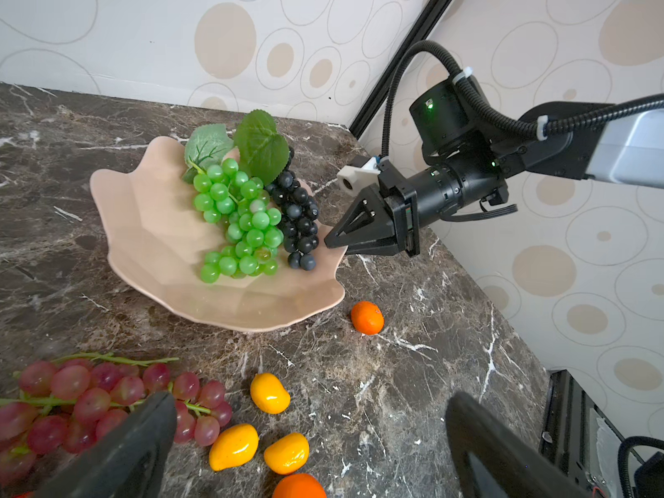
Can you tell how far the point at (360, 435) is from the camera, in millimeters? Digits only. 294
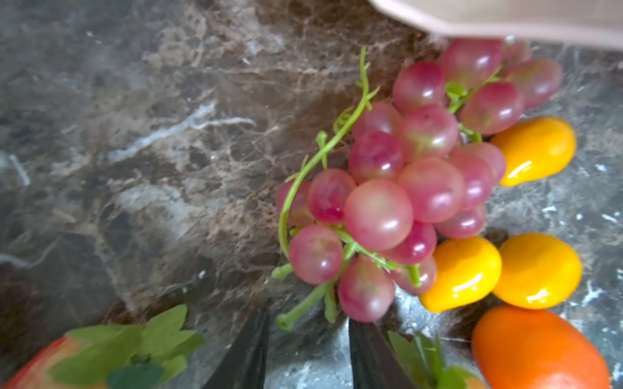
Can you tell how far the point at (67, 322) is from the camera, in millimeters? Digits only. 89
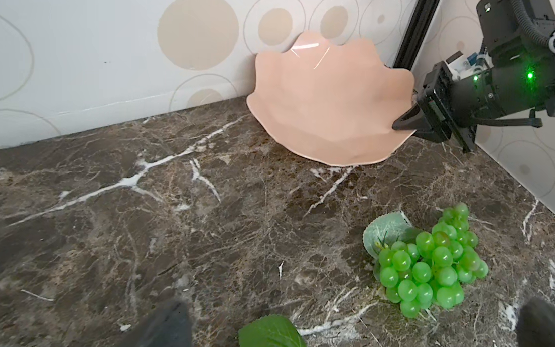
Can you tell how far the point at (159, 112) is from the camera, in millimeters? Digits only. 512
